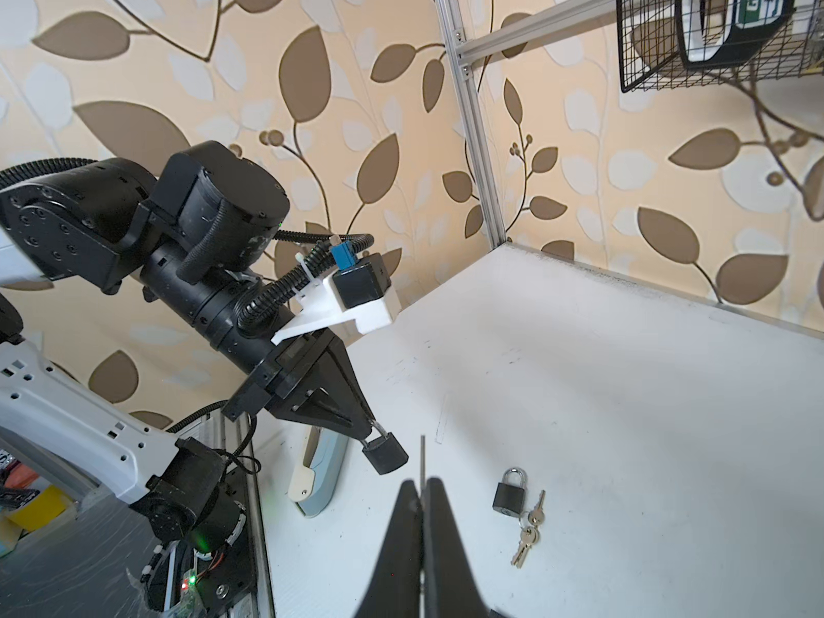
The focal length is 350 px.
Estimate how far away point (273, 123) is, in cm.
64.3
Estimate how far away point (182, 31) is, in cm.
54.6
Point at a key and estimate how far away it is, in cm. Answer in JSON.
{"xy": [529, 535], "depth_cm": 36.8}
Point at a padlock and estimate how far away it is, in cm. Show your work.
Position in the image: (509, 498)
Edges: (505, 514), (518, 468)
Size in the image = √((518 − 505)² + (514 − 468)²) = 48 px
Physical size ≈ 5.5 cm
Depth = focal length × physical size / size in the image = 350 × 5.5 / 48 = 40.1 cm
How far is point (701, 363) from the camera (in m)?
0.47
